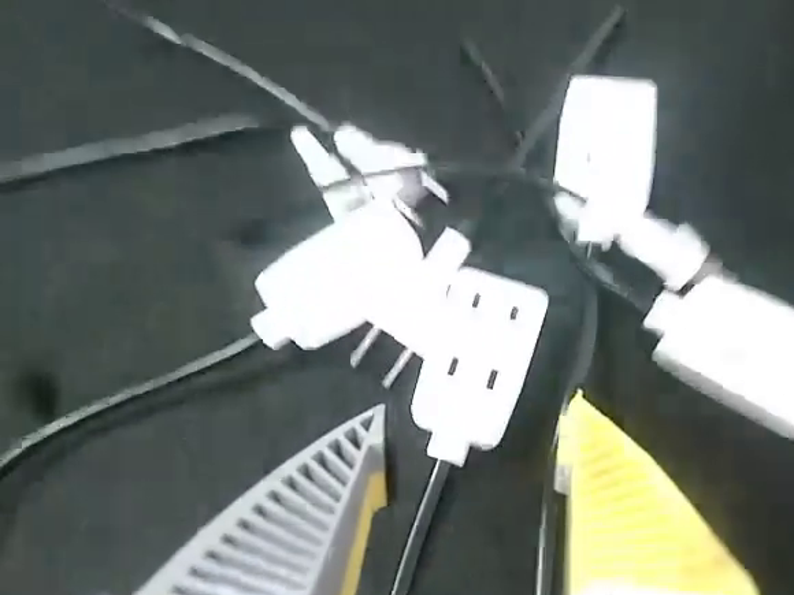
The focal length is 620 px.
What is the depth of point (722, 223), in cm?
20.7
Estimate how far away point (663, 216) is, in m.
0.209
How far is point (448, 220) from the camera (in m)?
0.213
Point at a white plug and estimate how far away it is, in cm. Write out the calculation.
Location: (753, 352)
Opposite edges: (727, 405), (777, 300)
Size in the image = √((777 - 727)² + (405 - 300)²) = 116 px
True size ≈ 3.3 cm
Depth = focal length · true size / size in the image = 620 · 3.3 / 116 = 17.6 cm
